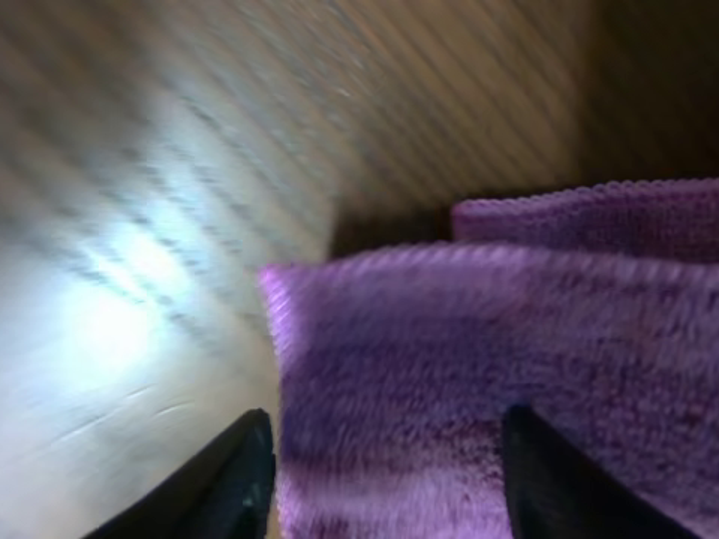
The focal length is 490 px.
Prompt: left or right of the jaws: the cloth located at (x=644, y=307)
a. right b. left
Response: a

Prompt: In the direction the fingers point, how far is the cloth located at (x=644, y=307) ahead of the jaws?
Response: 0.9 centimetres

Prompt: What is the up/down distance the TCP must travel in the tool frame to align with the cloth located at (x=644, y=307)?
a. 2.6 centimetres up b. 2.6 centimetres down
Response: a

